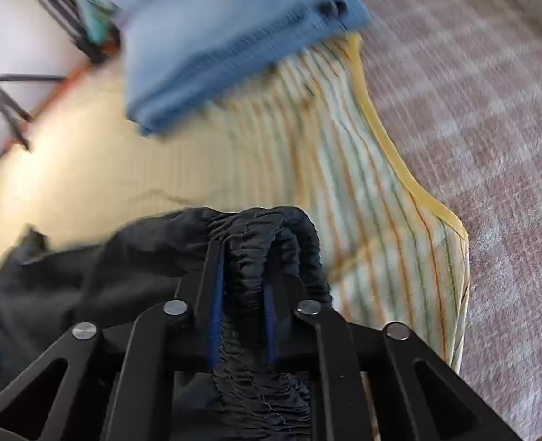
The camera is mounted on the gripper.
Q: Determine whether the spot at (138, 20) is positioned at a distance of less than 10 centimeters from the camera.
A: no
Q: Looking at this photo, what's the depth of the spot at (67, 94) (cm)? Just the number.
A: 39.6
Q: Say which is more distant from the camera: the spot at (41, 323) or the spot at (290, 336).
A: spot at (41, 323)
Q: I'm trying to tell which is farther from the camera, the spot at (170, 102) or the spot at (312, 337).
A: spot at (170, 102)
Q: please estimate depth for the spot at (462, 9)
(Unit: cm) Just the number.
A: 17.5
